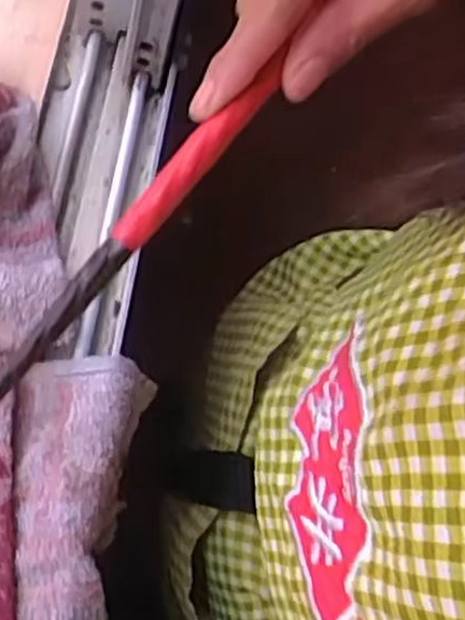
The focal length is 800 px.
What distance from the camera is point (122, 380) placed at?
0.367 m

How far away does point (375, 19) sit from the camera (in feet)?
0.939

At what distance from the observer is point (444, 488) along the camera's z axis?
24.4cm

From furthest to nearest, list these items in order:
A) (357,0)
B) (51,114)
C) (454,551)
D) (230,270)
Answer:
(230,270) > (51,114) > (357,0) > (454,551)

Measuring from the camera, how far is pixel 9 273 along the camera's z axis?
367 millimetres

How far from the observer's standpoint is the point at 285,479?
34.5 centimetres

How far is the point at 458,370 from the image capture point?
0.814 feet

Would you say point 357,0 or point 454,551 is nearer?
point 454,551

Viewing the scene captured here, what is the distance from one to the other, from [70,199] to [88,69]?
0.081 meters

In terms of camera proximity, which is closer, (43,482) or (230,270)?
(43,482)

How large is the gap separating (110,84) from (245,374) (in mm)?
181

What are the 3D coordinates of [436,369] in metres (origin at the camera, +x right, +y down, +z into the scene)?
(0.060, 0.017, 0.259)

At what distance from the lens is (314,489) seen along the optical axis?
0.322m

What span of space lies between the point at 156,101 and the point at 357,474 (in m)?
0.244

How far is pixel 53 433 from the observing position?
368mm

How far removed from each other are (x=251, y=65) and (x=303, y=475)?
16.2cm

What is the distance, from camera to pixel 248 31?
0.279m

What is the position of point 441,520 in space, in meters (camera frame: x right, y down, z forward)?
(0.057, 0.059, 0.243)

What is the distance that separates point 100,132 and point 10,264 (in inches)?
3.90

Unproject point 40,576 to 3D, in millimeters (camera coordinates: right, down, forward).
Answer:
(-83, 114, 343)

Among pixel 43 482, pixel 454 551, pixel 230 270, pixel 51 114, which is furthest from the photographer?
pixel 230 270

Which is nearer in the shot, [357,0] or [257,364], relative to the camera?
[357,0]

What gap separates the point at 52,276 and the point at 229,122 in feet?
0.434
